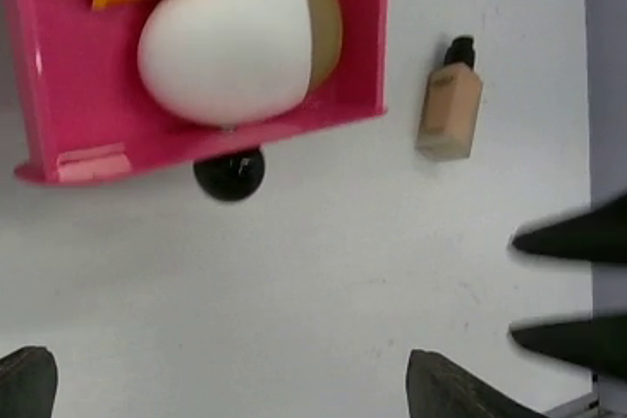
Measured against the claw, the pink drawer at (196,150) lies left.
The remaining forward travel before the fingers are even with the tan bottle at (454,102) is 358 millimetres.
From the fingertips, the distance to the egg at (225,47) comes to 154 millimetres.
Counting only the direction the gripper points, the pink drawer at (196,150) is ahead of the jaw tips by 118 millimetres.
The lateral correction needed for the tan bottle at (454,102) is to the right.
The along-axis distance from the fingertips to the black knob at (229,176) works out to 129 millimetres.
